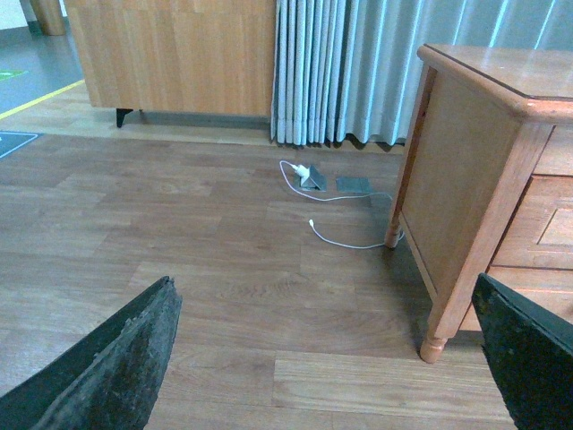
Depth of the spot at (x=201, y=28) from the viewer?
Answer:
It's roughly 1432 mm from the lens.
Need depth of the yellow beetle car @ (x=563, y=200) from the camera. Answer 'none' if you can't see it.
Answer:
none
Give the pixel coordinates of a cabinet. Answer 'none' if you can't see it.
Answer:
(x=466, y=179)
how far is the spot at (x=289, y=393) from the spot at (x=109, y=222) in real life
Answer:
Best guess: 748 mm.
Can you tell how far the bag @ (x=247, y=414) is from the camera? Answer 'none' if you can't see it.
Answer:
none
